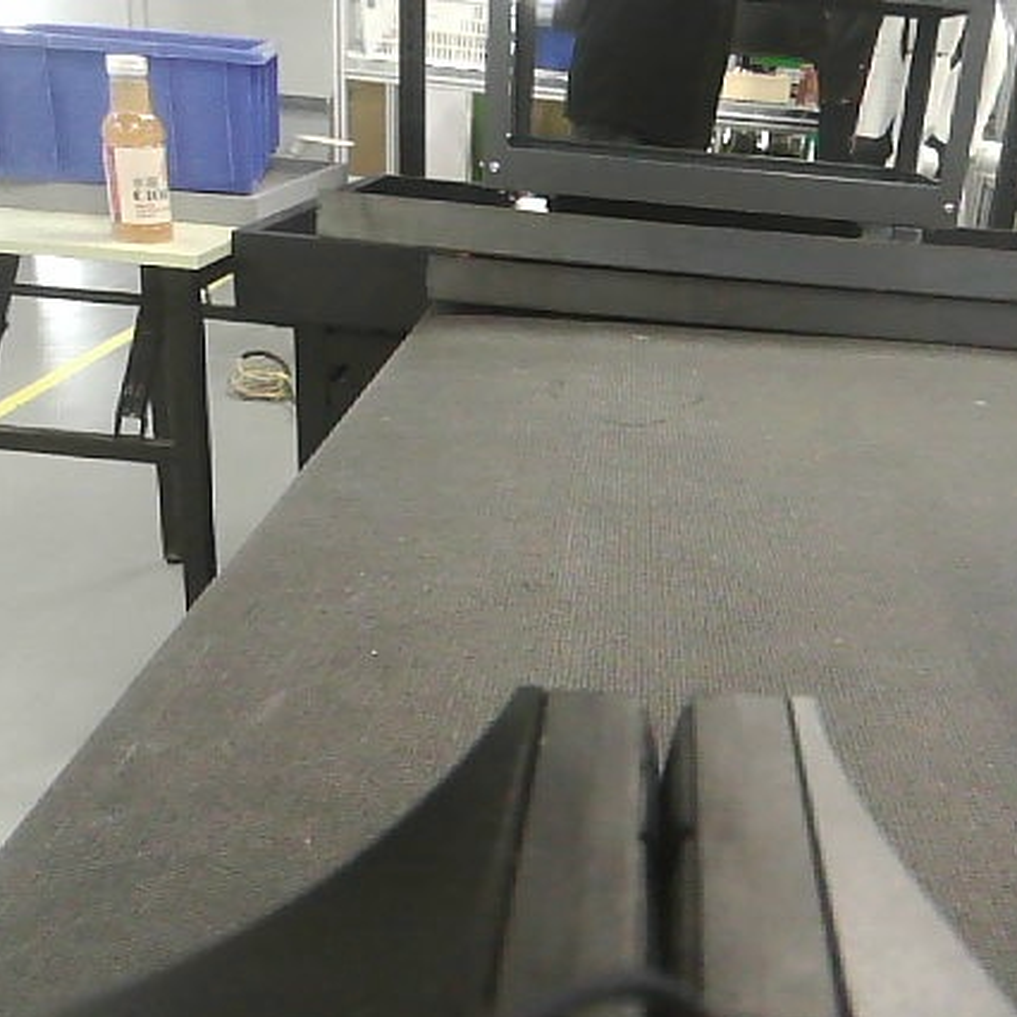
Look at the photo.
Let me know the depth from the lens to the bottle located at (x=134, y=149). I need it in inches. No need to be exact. 45 in
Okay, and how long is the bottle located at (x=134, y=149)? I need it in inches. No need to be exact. 7 in
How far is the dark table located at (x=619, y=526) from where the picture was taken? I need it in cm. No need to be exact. 57 cm
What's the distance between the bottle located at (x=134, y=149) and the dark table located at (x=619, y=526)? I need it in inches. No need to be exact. 33 in
